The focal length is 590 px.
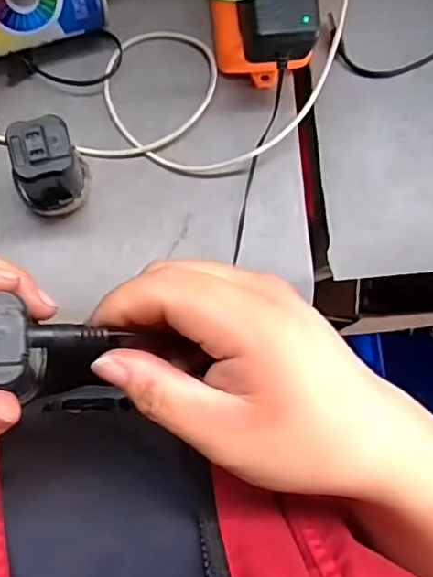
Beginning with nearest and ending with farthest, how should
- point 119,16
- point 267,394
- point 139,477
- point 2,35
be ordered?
1. point 267,394
2. point 139,477
3. point 2,35
4. point 119,16

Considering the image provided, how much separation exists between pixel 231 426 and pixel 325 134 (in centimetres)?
31.2

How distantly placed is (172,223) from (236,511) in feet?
0.734

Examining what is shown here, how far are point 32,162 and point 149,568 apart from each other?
24.0 cm

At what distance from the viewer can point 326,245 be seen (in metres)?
0.461

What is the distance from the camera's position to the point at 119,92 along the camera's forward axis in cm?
45.0

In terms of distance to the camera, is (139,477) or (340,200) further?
(340,200)

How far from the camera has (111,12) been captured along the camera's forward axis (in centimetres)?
44.4

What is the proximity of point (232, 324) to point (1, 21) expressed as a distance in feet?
1.015

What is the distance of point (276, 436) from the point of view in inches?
8.61

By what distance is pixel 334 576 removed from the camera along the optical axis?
0.855ft

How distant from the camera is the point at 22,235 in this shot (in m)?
0.427

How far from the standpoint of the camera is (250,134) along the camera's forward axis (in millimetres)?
460

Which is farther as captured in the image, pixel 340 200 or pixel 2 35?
pixel 340 200

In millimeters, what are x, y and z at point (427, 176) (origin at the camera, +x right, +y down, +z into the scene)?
(159, -84, 481)

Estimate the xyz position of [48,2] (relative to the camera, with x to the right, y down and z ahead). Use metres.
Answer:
(-0.115, -0.193, 0.401)

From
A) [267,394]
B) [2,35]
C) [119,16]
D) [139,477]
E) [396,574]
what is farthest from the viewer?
[119,16]

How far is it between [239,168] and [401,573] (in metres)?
0.289

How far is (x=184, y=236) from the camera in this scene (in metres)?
0.444

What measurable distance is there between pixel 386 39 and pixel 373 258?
0.166 m

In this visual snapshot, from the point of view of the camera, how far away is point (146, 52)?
456 mm

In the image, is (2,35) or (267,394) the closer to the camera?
(267,394)

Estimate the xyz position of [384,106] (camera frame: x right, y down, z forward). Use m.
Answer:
(0.126, -0.138, 0.480)
